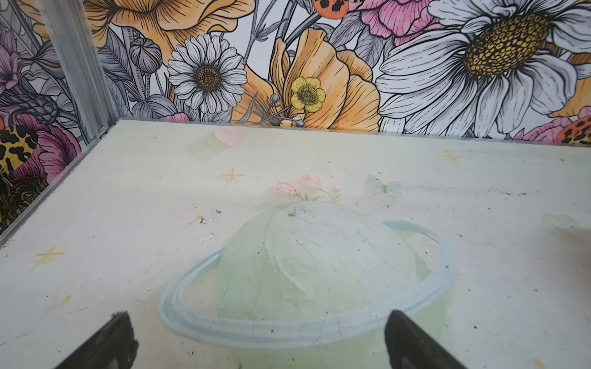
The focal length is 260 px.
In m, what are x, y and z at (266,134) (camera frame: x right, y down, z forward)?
(-0.050, -0.076, 0.416)

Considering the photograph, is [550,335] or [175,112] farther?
[175,112]

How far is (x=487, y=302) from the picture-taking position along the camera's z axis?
9.74 inches

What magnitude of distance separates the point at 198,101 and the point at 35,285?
0.333 metres

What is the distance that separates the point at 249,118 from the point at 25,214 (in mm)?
352

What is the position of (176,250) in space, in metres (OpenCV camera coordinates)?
(-0.116, 0.060, 0.235)

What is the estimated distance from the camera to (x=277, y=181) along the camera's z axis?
1.096 feet

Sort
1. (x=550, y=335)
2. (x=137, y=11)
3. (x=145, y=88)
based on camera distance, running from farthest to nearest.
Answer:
1. (x=145, y=88)
2. (x=137, y=11)
3. (x=550, y=335)

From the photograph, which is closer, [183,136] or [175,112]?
[183,136]

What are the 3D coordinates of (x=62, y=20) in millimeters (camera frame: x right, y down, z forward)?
(-331, -219, 321)

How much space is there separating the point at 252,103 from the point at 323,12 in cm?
16.6

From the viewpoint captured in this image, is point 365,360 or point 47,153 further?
point 47,153

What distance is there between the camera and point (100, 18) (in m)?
0.350

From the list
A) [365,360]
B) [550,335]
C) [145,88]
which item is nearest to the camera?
[365,360]

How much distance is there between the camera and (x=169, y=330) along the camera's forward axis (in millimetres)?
184

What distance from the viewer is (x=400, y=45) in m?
0.411

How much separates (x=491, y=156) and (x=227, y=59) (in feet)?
1.430

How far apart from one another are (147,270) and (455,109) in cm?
52.0

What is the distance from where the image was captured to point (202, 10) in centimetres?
35.9

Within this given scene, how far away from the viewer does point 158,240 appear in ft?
0.790

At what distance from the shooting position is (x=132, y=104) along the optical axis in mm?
427

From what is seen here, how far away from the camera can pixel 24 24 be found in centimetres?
27.8

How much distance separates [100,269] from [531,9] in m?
0.610
